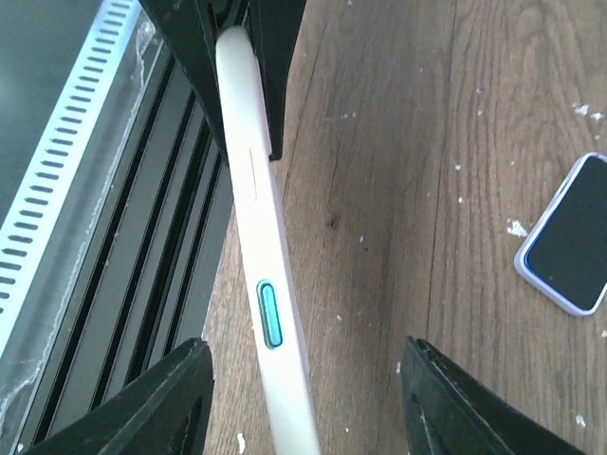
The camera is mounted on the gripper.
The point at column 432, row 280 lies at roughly 12.4 inches from the camera.
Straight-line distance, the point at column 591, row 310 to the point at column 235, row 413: 11.8 inches.
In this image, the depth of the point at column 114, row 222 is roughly 11.9 inches.
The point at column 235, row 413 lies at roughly 10.6 inches from the camera.
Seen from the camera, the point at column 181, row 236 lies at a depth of 12.1 inches.
